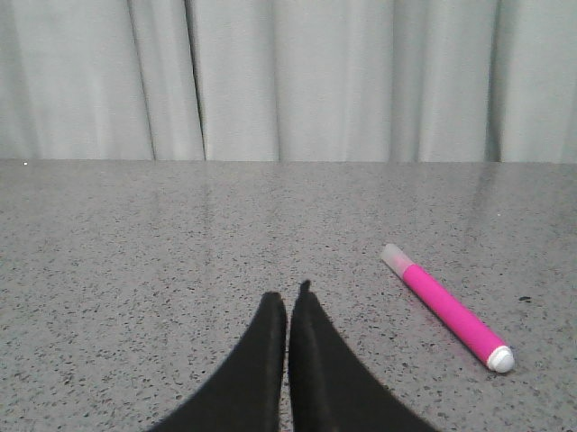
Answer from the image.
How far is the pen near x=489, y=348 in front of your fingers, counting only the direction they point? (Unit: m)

0.095 metres

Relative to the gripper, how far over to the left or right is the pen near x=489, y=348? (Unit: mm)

Right: 107 millimetres

